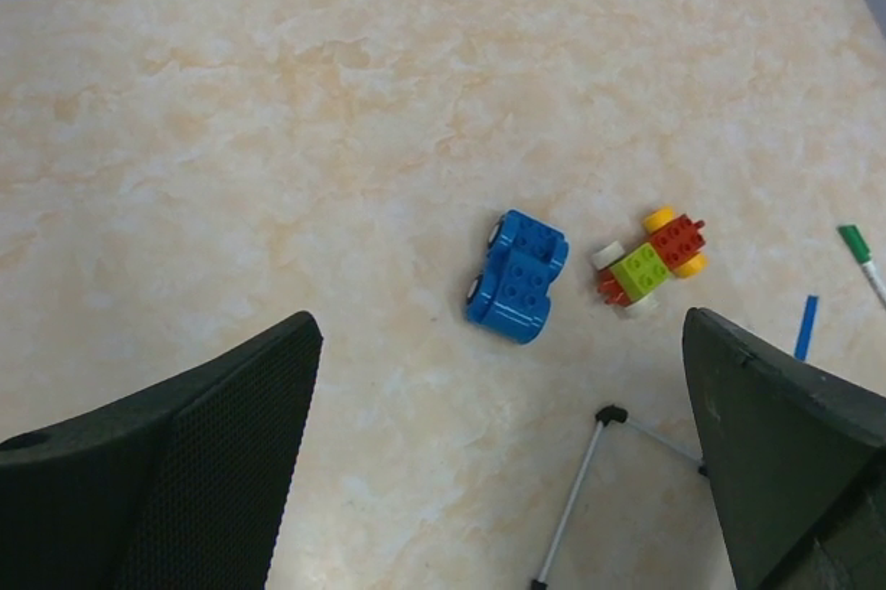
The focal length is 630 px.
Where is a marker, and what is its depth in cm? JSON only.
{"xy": [849, 232], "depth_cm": 62.3}
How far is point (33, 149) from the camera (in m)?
0.40
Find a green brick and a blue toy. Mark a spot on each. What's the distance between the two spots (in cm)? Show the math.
Green brick: at (641, 271), depth ≈ 47.7 cm
Blue toy: at (527, 244), depth ≈ 47.7 cm
Gap across the image ≈ 9.0 cm
Depth gap = 47.7 − 47.7 = 0.0 cm
Straight-line distance = √(gap across the image² + depth gap²) = √(9.0² + 0.0²) = 9.0 cm
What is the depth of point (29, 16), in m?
0.43
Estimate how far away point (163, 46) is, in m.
0.45
